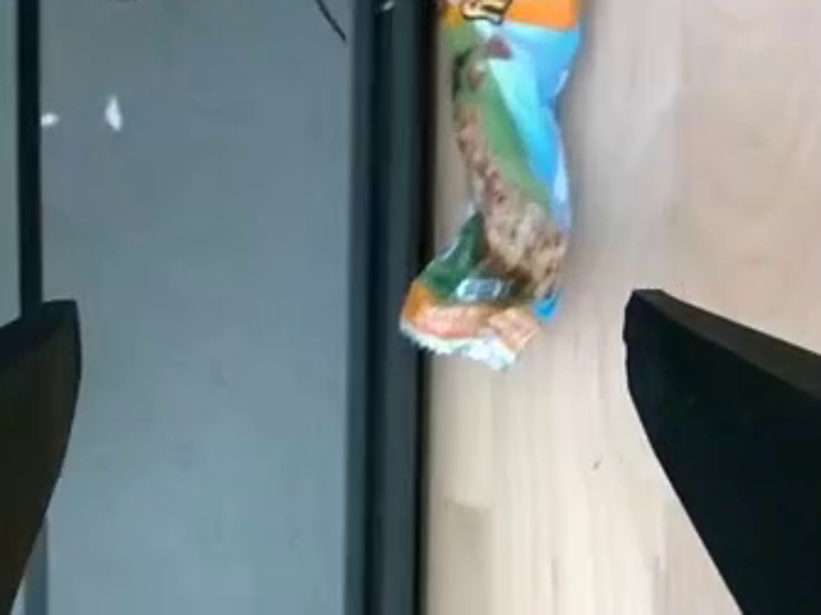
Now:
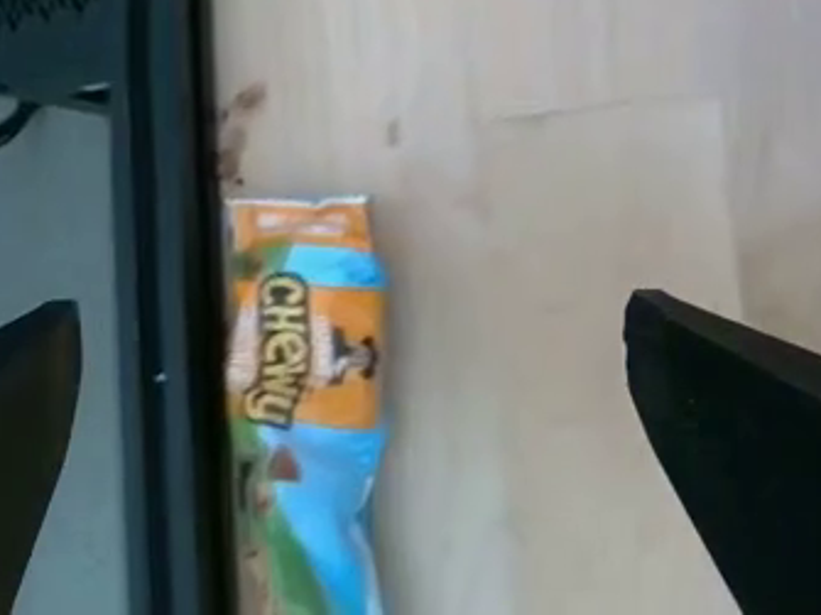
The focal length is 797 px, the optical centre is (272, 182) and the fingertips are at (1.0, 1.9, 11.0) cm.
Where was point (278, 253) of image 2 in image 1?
out of view
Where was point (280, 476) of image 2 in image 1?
[494, 55]
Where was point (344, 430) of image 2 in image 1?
[548, 29]
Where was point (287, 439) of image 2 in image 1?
[500, 31]
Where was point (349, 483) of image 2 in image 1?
[547, 74]
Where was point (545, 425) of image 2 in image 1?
[723, 31]
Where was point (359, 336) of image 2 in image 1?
out of view
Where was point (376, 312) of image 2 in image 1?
out of view
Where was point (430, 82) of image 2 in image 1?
out of view
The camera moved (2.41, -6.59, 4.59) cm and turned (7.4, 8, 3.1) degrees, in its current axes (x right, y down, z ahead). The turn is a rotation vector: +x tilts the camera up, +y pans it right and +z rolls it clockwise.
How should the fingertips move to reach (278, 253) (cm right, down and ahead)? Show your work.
In image 1: out of view, so can't triangulate
Estimated depth ≈ 17.4 cm
Right of the camera = (x − centre x) × depth ÷ focal length = (278 − 272) × 17.4 ÷ 797 = 0.1 cm
Down from the camera = (y − centre y) × depth ÷ focal length = (253 − 182) × 17.4 ÷ 797 = 1.6 cm
Offset = (right, down, depth) − fingertips = (0.1, 1.6, 17.4) − (1.0, 1.9, 11.0) = (-0.9, -0.3, 6.4) cm
Would closing now pinch that exact spot? no
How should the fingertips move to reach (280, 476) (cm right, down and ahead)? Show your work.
In image 1: (494, 55)
Lens distortion: small
Corrected for the turn = (494, 55) rotated by (-7.4, -8, -3.1) degrees = (372, 153)
Disparity in y = 153 − 476 = -323 px
Pixels from centre = 153 − 182 = -29 px
Depth = (focal length × move down − pixels from centre × move ahead) ÷ disparity = (797 × (-6.59) − (-29) × 4.59) ÷ (-323) = (-5252.23 − (-133.11)) ÷ (-323) = -5119.12 ÷ (-323) = 15.8 cm
Right of the camera = (x − centre x) × depth ÷ focal length = (280 − 272) × 15.8 ÷ 797 = 0.2 cm
Down from the camera = (y − centre y) × depth ÷ focal length = (476 − 182) × 15.8 ÷ 797 = 5.8 cm
Offset = (right, down, depth) − fingertips = (0.2, 5.8, 15.8) − (1.0, 1.9, 11.0) = (-0.8, 3.9, 4.8) cm
Would closing now pinch that exact spot? no
